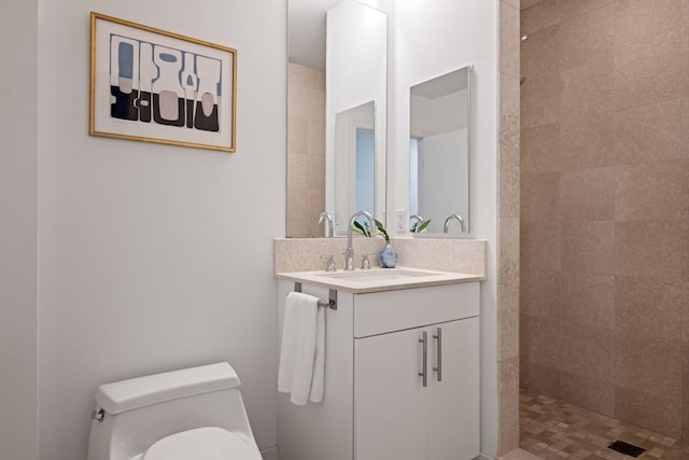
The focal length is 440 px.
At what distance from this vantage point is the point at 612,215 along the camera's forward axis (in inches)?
95.3

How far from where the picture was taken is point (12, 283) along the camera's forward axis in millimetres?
1285

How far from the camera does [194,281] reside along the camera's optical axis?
1811mm

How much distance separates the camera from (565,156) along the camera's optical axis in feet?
8.62

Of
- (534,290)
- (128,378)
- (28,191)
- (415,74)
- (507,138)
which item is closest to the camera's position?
(28,191)

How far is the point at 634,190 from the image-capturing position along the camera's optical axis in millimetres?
2324

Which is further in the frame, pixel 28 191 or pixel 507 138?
pixel 507 138

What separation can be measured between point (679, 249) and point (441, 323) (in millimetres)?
1323

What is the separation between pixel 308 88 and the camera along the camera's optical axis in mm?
2150

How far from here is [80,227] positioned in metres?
1.57

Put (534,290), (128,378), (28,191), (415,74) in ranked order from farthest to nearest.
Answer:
(534,290), (415,74), (128,378), (28,191)

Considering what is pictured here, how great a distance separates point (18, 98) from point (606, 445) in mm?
2762

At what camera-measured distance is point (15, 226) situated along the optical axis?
129 centimetres

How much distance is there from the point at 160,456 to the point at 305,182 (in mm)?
1260

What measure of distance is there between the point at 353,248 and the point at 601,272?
4.63 ft

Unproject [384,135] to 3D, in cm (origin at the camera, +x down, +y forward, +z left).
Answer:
(-53, 245, -22)

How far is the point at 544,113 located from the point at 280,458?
244 centimetres

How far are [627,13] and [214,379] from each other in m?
2.71

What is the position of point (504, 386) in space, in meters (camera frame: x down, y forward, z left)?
(0.69, 1.95, -0.71)

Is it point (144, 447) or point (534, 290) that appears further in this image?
point (534, 290)

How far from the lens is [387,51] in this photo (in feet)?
8.02

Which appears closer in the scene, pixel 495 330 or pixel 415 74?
pixel 495 330

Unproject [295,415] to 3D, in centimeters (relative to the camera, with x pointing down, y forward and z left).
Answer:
(79, 188, 21)
